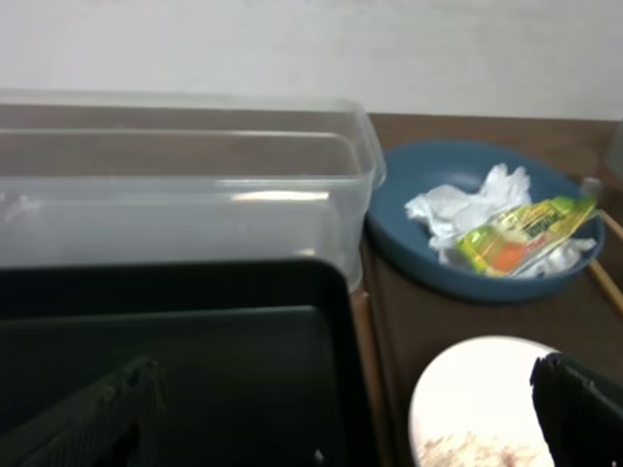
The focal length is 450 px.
Query: Moving the black tray at [19, 334] horizontally to reach the snack wrapper at [500, 247]: right or left?
Result: right
Query: On screen, relative to the black tray at [19, 334], is the snack wrapper at [500, 247] up or down?
Result: up
Query: Is 500 mm of forward travel enough to carry the fingertips beyond the point where they line up with the snack wrapper at [500, 247]? Reply YES or NO.
Result: YES
